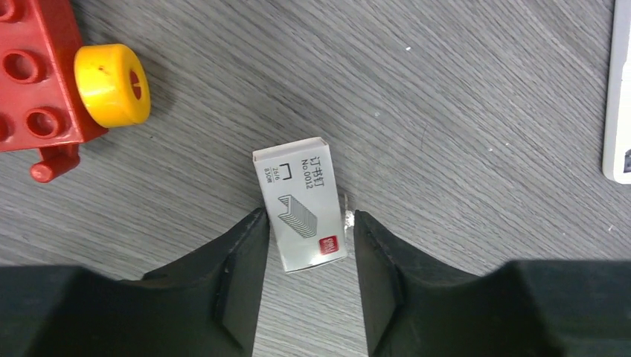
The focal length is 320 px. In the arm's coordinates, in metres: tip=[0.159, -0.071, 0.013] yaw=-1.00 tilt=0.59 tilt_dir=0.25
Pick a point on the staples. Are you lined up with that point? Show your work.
Staples: pixel (298, 190)
Spot straight below the gripper: (308, 218)
Gap right in the picture ≈ -0.006 m
Gap up in the picture ≈ 0.019 m
Picture right, in the arm's axes = (cos(yaw), sin(yaw)) = (cos(-1.00), sin(-1.00)) = (0.540, -0.841)
Picture up, in the arm's axes = (-sin(yaw), cos(yaw)) = (0.841, 0.540)
Move = gap right × picture right + gap up × picture up = -0.006 × (0.540, -0.841) + 0.019 × (0.841, 0.540) = (0.013, 0.015) m
Goal = tip + move = (0.159, -0.071) + (0.013, 0.015) = (0.172, -0.056) m
Distance to move = √(0.013² + 0.015²) = 0.01985 m
Lined up (within 0.02 m)? 0.01985 < 0.02, so yes
